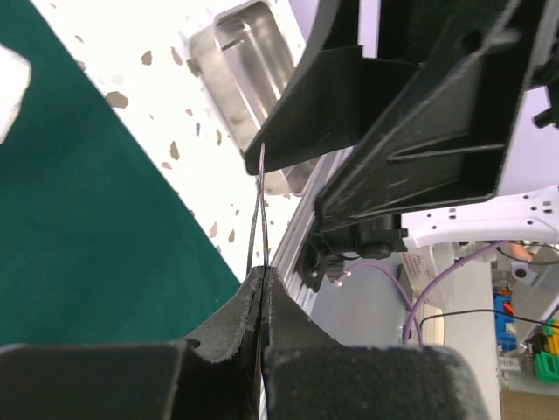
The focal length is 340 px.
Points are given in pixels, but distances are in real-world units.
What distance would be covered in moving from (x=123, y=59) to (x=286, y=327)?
0.320 metres

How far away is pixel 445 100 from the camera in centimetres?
12.8

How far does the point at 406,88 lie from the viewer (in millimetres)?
126

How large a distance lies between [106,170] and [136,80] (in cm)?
9.6

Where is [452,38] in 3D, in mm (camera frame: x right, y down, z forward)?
(59, -61, 118)

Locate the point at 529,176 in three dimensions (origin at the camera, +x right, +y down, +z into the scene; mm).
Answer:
(468, -70, 644)

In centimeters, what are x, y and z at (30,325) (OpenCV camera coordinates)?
(-17.2, 7.6, 22.7)

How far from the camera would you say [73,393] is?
0.030 meters

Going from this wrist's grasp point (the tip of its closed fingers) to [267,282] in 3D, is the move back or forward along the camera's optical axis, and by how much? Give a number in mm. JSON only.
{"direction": "back", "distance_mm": 30}

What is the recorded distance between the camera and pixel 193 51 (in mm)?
382

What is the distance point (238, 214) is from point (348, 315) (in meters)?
0.354

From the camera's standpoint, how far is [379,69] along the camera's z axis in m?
0.182

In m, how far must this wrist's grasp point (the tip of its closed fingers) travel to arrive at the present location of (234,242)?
0.269

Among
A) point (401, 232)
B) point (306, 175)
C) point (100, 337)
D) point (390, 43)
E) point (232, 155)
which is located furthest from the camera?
point (306, 175)

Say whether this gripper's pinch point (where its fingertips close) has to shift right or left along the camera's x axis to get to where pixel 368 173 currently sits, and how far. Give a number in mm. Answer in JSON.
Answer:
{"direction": "right", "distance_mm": 39}

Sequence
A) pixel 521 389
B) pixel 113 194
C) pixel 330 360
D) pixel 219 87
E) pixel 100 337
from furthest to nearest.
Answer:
pixel 521 389, pixel 219 87, pixel 113 194, pixel 100 337, pixel 330 360

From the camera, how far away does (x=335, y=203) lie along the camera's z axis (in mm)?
125

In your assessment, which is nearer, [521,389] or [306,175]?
[306,175]

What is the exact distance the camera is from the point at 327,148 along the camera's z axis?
0.201 meters

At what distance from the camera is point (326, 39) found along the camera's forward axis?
173 mm

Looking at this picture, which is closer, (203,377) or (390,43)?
(203,377)

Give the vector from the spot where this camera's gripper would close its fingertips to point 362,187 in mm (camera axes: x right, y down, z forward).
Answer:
(37, -34, -20)

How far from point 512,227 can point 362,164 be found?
395 millimetres

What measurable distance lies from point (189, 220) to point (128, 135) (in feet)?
0.330

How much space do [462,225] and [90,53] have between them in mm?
461

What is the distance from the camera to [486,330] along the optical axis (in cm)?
190.0
